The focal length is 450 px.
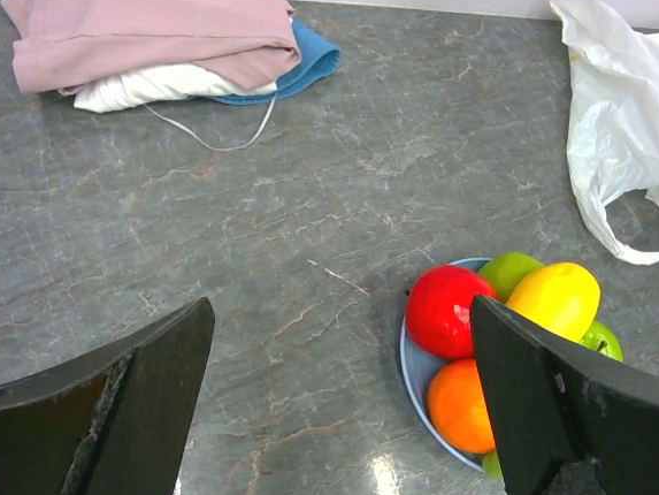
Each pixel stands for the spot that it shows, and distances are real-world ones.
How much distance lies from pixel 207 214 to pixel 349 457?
0.253 m

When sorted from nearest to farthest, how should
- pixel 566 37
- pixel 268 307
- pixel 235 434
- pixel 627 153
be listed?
pixel 235 434, pixel 268 307, pixel 627 153, pixel 566 37

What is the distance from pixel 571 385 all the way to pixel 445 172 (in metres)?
0.459

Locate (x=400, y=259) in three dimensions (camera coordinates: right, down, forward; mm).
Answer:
(73, 12, 458)

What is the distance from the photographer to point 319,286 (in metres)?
0.428

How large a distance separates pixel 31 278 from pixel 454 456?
14.96 inches

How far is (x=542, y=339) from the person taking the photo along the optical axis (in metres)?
0.103

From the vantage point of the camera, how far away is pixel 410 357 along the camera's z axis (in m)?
0.397

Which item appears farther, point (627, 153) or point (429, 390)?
point (627, 153)

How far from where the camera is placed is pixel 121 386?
9.0 centimetres

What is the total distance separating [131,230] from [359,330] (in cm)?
22.7

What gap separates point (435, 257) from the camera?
467 millimetres

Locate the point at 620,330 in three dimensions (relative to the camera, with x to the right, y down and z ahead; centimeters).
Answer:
(31.7, 9.1, 47.4)

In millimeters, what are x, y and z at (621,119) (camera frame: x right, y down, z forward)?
(362, -159, 541)

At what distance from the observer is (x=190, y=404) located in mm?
131

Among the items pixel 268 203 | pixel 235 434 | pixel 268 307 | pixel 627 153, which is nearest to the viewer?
pixel 235 434

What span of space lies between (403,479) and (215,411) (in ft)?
0.540

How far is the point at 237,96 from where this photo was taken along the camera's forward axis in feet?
1.598

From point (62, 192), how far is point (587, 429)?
455 mm

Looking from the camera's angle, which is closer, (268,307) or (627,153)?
(268,307)

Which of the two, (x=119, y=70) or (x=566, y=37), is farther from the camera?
(x=566, y=37)

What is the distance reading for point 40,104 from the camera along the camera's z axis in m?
0.452

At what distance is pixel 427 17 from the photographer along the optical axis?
0.632m
